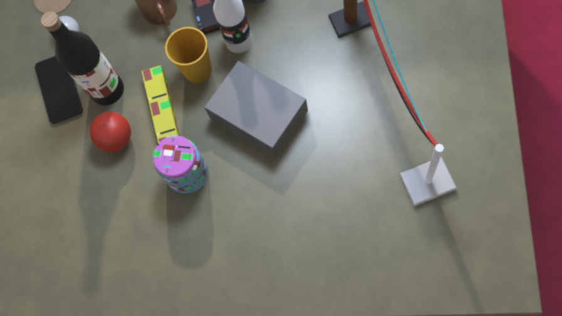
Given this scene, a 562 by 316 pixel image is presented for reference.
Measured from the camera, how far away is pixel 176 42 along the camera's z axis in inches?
56.17

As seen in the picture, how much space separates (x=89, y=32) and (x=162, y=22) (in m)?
0.17

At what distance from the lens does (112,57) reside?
1.53m

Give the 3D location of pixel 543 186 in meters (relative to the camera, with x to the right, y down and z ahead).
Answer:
(0.790, 0.086, 2.095)

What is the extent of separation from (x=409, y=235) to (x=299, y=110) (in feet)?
1.07

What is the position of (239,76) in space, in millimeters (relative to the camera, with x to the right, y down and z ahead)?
(-83, -166, 1414)

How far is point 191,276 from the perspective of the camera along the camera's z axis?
4.452 ft

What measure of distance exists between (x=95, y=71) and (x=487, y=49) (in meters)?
0.80

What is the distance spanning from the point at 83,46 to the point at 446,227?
2.528 feet

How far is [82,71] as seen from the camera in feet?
4.40

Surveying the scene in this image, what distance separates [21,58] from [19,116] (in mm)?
140

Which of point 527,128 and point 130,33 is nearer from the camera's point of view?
point 130,33

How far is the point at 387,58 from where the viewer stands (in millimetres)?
1298

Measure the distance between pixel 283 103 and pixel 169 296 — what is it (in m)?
0.44

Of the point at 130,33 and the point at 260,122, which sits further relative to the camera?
the point at 130,33

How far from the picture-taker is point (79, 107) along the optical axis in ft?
4.89

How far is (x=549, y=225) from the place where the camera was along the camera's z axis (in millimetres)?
2057

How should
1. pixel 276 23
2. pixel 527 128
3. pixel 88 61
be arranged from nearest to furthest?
1. pixel 88 61
2. pixel 276 23
3. pixel 527 128

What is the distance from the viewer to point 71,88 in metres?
1.51

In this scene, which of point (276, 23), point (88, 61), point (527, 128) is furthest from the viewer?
point (527, 128)

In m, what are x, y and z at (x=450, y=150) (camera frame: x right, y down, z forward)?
(0.338, -0.014, 1.384)

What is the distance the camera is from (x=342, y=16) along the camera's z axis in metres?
1.49

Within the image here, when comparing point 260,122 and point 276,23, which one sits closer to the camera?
point 260,122
